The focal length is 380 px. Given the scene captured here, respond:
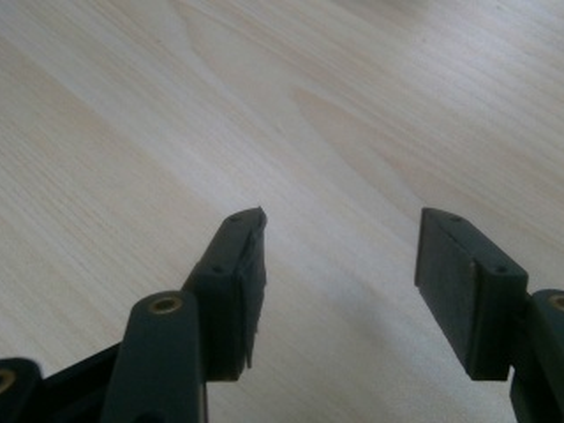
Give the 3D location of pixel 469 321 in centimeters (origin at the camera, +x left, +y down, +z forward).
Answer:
(-3.7, 2.2, 7.3)

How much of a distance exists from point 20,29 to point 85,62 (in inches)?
1.59

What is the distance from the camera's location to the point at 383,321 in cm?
13.8

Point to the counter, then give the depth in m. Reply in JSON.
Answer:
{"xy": [198, 106], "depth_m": 0.173}

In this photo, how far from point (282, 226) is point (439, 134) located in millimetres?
81

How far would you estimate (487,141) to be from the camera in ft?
0.535

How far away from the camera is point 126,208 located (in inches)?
6.16

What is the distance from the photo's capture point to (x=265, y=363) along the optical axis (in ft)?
0.439

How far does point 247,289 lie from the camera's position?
0.259ft

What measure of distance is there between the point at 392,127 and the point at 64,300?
0.484ft

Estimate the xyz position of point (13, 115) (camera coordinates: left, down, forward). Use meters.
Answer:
(0.117, -0.042, 0.174)

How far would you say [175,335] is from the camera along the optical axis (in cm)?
6.1

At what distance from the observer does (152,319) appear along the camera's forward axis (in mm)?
65

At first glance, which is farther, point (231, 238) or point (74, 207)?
point (74, 207)

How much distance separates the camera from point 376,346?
0.135 meters

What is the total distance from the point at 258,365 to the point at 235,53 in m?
0.139

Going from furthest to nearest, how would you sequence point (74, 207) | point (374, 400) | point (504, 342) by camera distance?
1. point (74, 207)
2. point (374, 400)
3. point (504, 342)

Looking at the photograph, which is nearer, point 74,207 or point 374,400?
point 374,400
